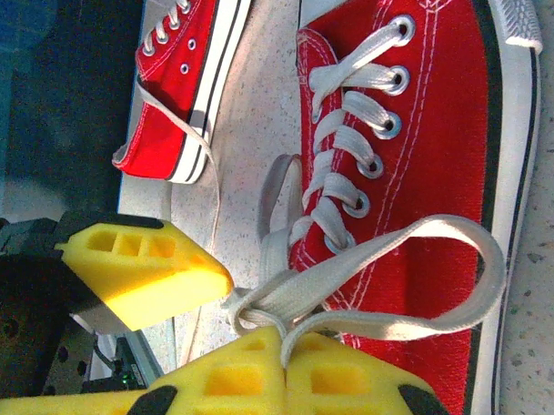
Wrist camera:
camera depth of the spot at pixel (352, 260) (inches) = 3
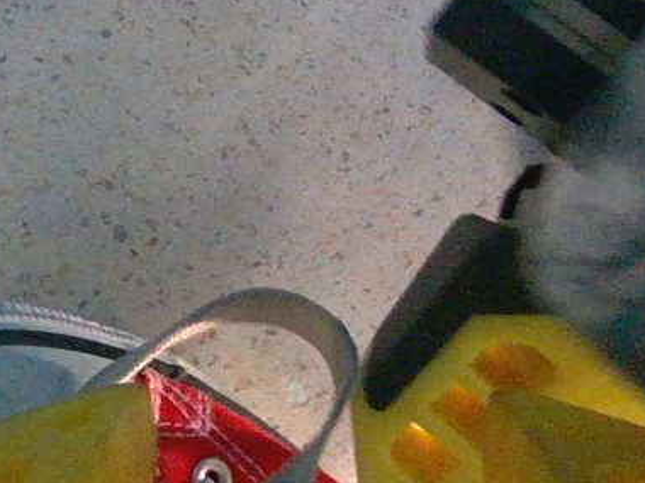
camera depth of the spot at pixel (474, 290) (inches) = 4
